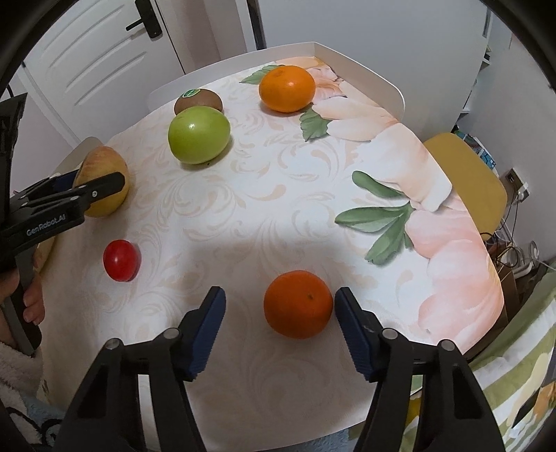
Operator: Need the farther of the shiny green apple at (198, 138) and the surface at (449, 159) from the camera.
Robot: The surface at (449, 159)
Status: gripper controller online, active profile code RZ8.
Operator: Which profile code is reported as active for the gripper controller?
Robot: RZ8
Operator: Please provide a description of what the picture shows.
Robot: The picture shows several round fruits and a small red tomato on a pale table with a floral pattern, with black gripper fingers positioned around an orange fruit in the foreground.
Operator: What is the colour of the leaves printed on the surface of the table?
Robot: Green
